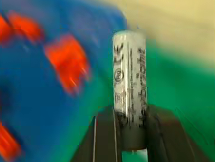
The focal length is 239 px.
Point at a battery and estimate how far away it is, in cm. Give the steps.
Location: (128, 81)
Edge pixels: (129, 30), (131, 150)
Span in the image = sqrt((131 - 129)^2 + (150 - 30)^2) = 120 px
True span: about 4.9 cm
Depth = focal length * true span / span in the image = 239 * 4.9 / 120 = 9.8 cm
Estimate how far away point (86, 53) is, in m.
0.23
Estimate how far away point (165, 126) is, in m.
0.07
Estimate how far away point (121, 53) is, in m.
0.10
